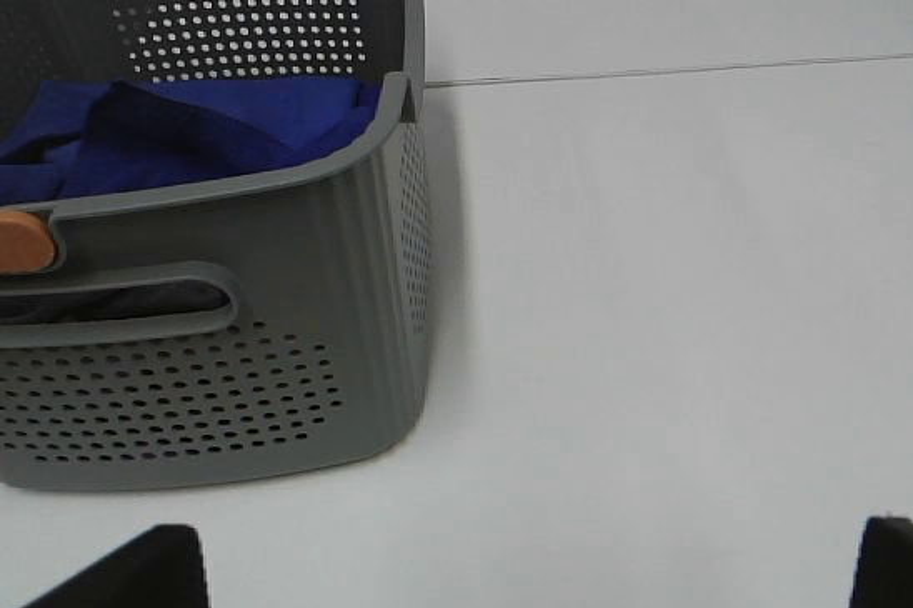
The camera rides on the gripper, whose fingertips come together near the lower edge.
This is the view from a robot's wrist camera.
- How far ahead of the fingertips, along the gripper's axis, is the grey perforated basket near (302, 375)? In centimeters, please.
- 24.6 cm or so.
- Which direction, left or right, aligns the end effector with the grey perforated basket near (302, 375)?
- Left, no doubt.
